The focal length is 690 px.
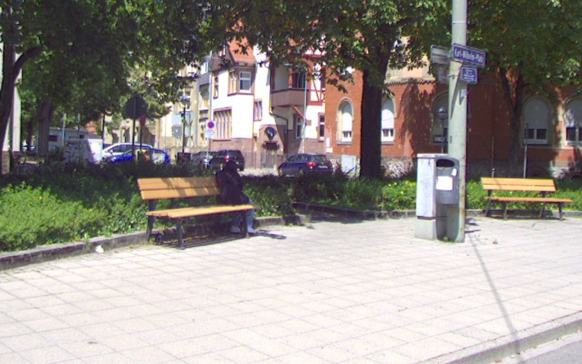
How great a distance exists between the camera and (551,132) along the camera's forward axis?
125 feet

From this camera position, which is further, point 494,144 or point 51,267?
point 494,144

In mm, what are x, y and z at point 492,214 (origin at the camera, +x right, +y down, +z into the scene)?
(4284, 661, 15758)

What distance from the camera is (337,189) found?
1610 centimetres

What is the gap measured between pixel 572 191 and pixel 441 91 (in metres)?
20.1

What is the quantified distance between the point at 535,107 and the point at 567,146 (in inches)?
96.3

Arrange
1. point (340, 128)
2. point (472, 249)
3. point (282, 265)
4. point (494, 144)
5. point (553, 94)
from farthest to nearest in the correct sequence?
point (340, 128) → point (494, 144) → point (553, 94) → point (472, 249) → point (282, 265)

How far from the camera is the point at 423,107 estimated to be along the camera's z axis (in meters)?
37.2

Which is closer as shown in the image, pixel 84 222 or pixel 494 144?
pixel 84 222

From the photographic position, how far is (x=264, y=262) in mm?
8023

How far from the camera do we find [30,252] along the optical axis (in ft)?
22.7

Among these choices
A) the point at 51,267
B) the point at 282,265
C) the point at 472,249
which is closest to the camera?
the point at 51,267

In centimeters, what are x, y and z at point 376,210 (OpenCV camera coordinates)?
(162, 53, 1397)

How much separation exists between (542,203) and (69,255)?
12476 mm

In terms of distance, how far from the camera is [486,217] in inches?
589

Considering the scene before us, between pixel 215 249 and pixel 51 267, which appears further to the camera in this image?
pixel 215 249

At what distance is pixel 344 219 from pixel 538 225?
3.94m

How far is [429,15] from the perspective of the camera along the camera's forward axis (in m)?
14.8

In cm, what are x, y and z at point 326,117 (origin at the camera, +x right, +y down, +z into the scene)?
(222, -408, 4557)

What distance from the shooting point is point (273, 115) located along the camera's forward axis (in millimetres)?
58253

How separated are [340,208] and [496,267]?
18.9ft

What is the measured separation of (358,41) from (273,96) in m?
40.9

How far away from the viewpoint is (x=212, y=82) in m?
65.9
